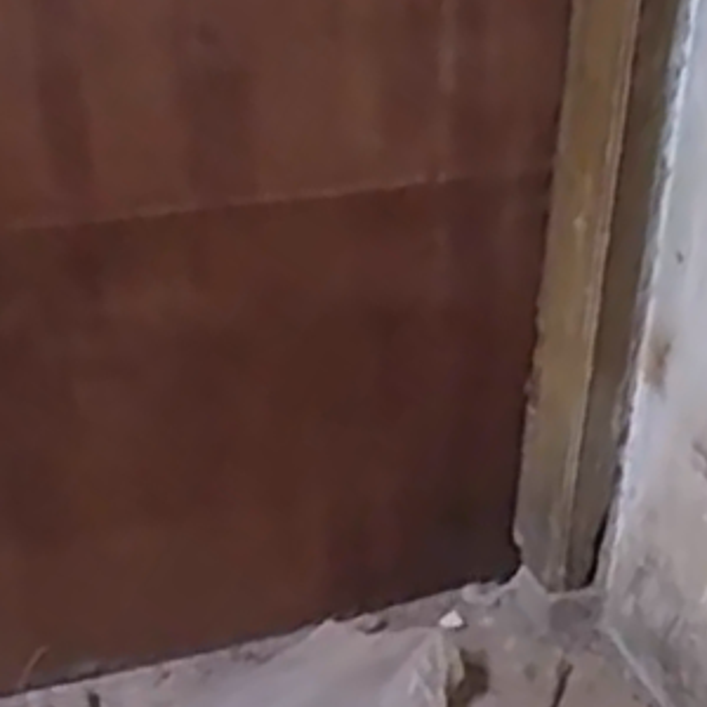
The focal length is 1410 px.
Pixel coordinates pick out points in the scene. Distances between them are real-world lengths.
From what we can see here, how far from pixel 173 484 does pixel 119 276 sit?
0.817 feet

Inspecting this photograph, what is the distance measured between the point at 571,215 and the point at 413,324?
0.203m

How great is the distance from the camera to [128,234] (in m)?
1.282

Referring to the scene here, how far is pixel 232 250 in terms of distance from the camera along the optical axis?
1.327 meters

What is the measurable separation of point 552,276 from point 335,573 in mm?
420

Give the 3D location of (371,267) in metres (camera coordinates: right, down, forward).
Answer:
(0.019, -0.083, 1.391)

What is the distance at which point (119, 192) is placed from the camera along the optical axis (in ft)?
4.137

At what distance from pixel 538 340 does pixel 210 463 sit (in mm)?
357

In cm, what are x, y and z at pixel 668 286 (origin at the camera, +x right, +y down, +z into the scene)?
(30.0, -6.5, 132.7)

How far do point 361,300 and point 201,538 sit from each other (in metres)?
0.308

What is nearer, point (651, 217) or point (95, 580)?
point (651, 217)

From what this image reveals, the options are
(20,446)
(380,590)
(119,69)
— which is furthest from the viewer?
(380,590)

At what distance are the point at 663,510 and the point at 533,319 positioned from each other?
0.807 ft

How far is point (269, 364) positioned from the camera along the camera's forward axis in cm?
141.2

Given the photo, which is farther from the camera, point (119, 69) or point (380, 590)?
point (380, 590)

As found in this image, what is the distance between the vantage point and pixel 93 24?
3.919 feet

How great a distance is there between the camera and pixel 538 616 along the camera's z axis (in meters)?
1.593

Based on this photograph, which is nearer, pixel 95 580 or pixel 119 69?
pixel 119 69

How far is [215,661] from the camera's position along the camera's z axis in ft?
5.050

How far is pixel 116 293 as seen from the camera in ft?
4.303

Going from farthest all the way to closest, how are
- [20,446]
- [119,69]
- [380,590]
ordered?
[380,590]
[20,446]
[119,69]

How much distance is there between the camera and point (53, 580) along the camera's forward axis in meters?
1.461

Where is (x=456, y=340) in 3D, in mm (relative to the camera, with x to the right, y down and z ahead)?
(108, -13, 1473)
